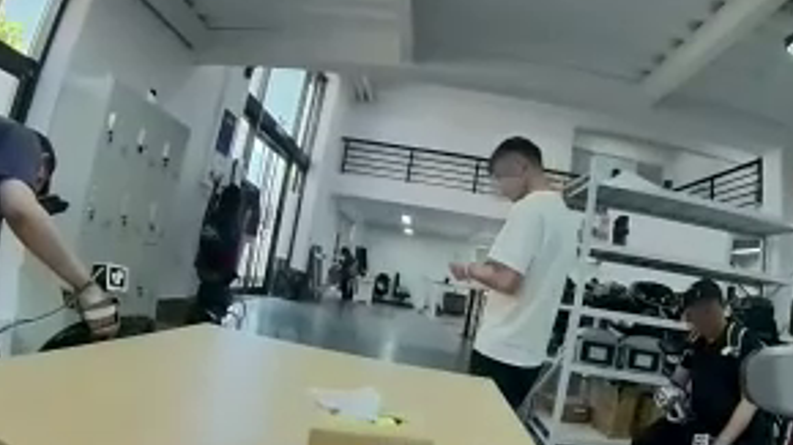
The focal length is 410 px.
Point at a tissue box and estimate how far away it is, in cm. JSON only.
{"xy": [334, 438], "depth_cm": 48.3}
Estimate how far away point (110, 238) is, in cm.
212.4
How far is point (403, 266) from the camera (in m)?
5.49
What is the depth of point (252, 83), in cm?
427.2
